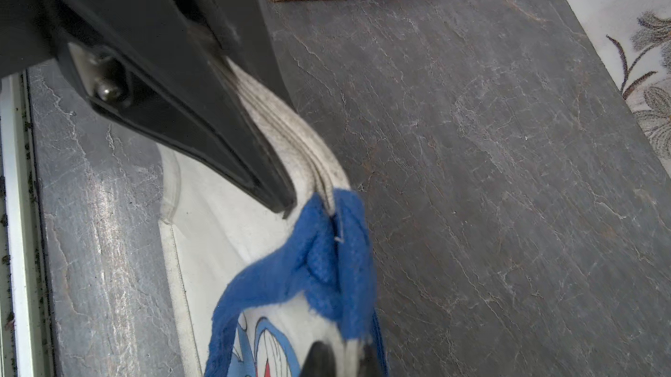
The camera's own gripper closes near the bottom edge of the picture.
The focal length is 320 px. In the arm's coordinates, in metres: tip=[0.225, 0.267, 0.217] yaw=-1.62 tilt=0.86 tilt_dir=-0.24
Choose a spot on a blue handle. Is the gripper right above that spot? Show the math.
Blue handle: pixel (331, 258)
Spot straight below the gripper: (337, 362)
Error right in the picture ≈ -0.005 m
Error up in the picture ≈ 0.027 m
Picture right, in the arm's axes = (cos(yaw), sin(yaw)) = (cos(-1.62), sin(-1.62)) = (-0.049, -0.999)
Picture up, in the arm's axes = (-sin(yaw), cos(yaw)) = (0.999, -0.049)
Move = error right · picture right + error up · picture up = -0.005 · (-0.049, -0.999) + 0.027 · (0.999, -0.049) = (0.027, 0.004) m
Goal = tip + move = (0.225, 0.267) + (0.027, 0.004) = (0.252, 0.271) m
Length of the move = √(0.027² + 0.004²) = 0.027 m
Lined up (within 0.02 m)? 0.027 ≥ 0.02, so no
